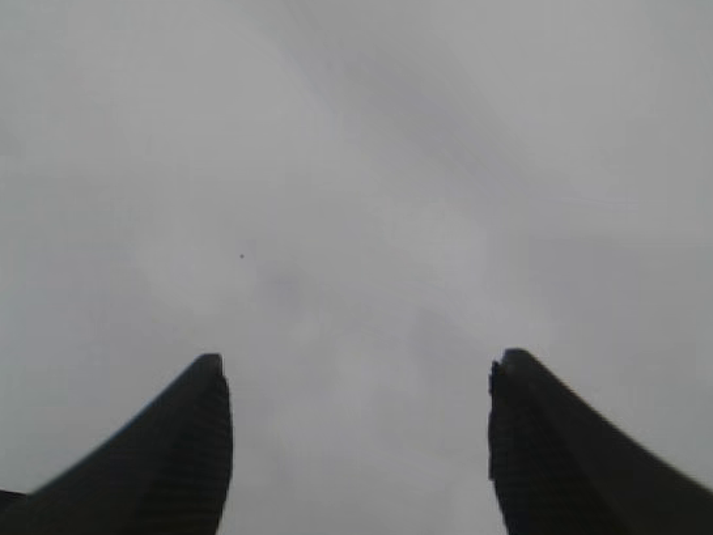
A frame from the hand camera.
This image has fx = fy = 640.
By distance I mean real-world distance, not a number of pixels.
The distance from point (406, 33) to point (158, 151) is 105 millimeters.
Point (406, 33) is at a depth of 235 millimeters.
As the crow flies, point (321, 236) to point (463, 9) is 101 millimeters.
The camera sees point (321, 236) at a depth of 257 millimeters.
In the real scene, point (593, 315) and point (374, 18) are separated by 147 millimeters, point to point.
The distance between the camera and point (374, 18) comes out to 234 millimeters.
